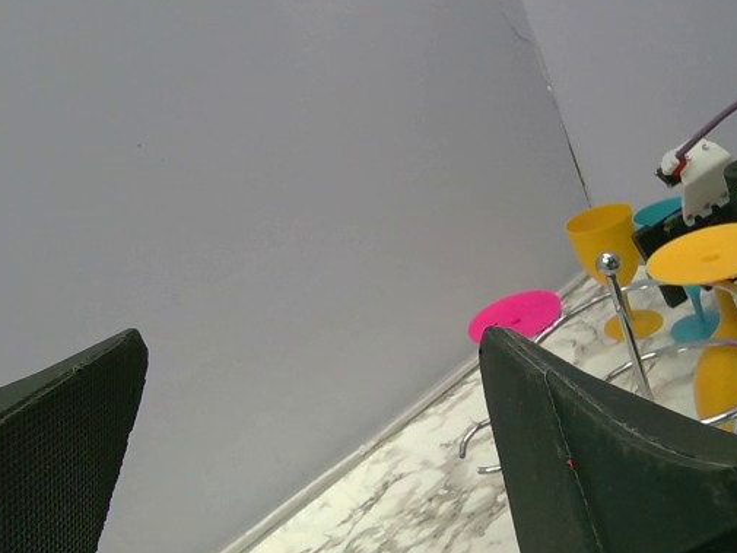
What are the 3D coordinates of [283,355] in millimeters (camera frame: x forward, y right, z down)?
(752, -112, 104)

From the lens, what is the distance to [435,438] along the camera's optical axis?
0.76m

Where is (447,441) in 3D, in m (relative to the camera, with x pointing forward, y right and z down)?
(0.741, 0.100, 0.211)

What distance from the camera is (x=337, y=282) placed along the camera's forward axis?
0.78 meters

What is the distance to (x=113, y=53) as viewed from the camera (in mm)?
619

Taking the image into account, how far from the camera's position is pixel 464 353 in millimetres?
901

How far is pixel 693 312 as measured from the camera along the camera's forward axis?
0.76 metres

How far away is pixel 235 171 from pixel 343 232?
0.17m

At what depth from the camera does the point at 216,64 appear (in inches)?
26.62

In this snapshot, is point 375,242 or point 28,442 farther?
point 375,242

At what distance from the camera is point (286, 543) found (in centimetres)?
69.1

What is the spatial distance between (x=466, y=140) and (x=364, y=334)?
0.33 meters

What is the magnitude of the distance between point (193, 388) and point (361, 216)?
316 millimetres

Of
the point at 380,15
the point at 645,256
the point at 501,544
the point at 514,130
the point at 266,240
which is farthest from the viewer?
the point at 514,130

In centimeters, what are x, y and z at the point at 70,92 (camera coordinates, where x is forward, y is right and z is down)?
(60.1, -32.4, -20.0)

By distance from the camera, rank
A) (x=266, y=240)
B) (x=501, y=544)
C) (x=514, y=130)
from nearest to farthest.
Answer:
1. (x=501, y=544)
2. (x=266, y=240)
3. (x=514, y=130)

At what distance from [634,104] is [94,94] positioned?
732 mm

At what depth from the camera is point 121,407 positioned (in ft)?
0.42

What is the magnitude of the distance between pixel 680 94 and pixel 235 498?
0.80 meters

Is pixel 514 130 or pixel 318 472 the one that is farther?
pixel 514 130

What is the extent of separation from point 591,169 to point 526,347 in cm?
93.0

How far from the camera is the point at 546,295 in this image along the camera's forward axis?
18.17 inches
